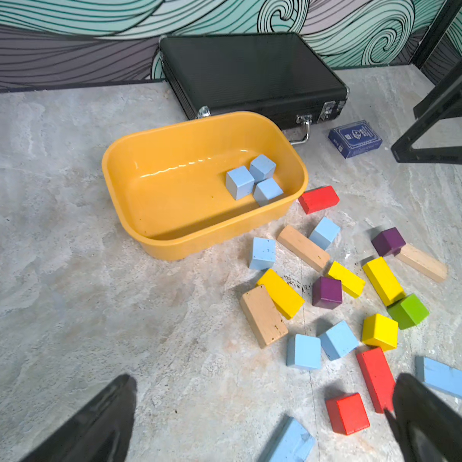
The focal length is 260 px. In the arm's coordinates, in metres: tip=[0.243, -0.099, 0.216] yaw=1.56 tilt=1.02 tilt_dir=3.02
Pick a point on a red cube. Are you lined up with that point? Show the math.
Red cube: at (349, 420)
Going straight down, the gripper lands at: (227, 395)
Gap right in the image ~ 0.122 m
Gap up in the image ~ -0.022 m
Image right, in the arm's axes = (cos(yaw), sin(yaw)) = (cos(1.56), sin(1.56)) = (0.011, 1.000)
Image up, in the arm's axes = (-sin(yaw), cos(yaw)) = (-1.000, 0.011)
Move = gap right * image right + gap up * image up = 0.122 * (0.011, 1.000) + (-0.022) * (-1.000, 0.011) = (0.023, 0.122) m
New position = tip + move = (0.243, -0.099) + (0.023, 0.122) = (0.266, 0.023) m
Length of the move = sqrt(0.023**2 + 0.122**2) = 0.124 m
Lined up (within 0.02 m)? 0.124 >= 0.02, so no
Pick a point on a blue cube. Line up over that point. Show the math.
Blue cube: at (303, 349)
Going straight down, the gripper lands at: (227, 395)
Gap right in the image ~ 0.078 m
Gap up in the image ~ 0.041 m
Image right, in the arm's axes = (cos(yaw), sin(yaw)) = (cos(1.56), sin(1.56)) = (0.011, 1.000)
Image up, in the arm's axes = (-sin(yaw), cos(yaw)) = (-1.000, 0.011)
Move = gap right * image right + gap up * image up = 0.078 * (0.011, 1.000) + 0.041 * (-1.000, 0.011) = (-0.040, 0.078) m
New position = tip + move = (0.243, -0.099) + (-0.040, 0.078) = (0.203, -0.021) m
Length of the move = sqrt((-0.040)**2 + 0.078**2) = 0.088 m
Already lined up (within 0.02 m)? 0.088 >= 0.02, so no
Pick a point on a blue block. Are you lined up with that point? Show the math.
Blue block: at (442, 377)
Going straight down, the gripper lands at: (227, 395)
Gap right in the image ~ 0.257 m
Gap up in the image ~ 0.018 m
Image right, in the arm's axes = (cos(yaw), sin(yaw)) = (cos(1.56), sin(1.56)) = (0.011, 1.000)
Image up, in the arm's axes = (-sin(yaw), cos(yaw)) = (-1.000, 0.011)
Move = gap right * image right + gap up * image up = 0.257 * (0.011, 1.000) + 0.018 * (-1.000, 0.011) = (-0.015, 0.257) m
New position = tip + move = (0.243, -0.099) + (-0.015, 0.257) = (0.228, 0.158) m
Length of the move = sqrt((-0.015)**2 + 0.257**2) = 0.257 m
Lined up (within 0.02 m)? 0.257 >= 0.02, so no
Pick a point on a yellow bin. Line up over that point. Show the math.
Yellow bin: at (164, 167)
Going straight down, the gripper lands at: (227, 395)
Gap right in the image ~ -0.113 m
Gap up in the image ~ 0.274 m
Image right, in the arm's axes = (cos(yaw), sin(yaw)) = (cos(1.56), sin(1.56)) = (0.011, 1.000)
Image up, in the arm's axes = (-sin(yaw), cos(yaw)) = (-1.000, 0.011)
Move = gap right * image right + gap up * image up = -0.113 * (0.011, 1.000) + 0.274 * (-1.000, 0.011) = (-0.275, -0.110) m
New position = tip + move = (0.243, -0.099) + (-0.275, -0.110) = (-0.032, -0.209) m
Length of the move = sqrt((-0.275)**2 + (-0.110)**2) = 0.296 m
Already lined up (within 0.02 m)? 0.296 >= 0.02, so no
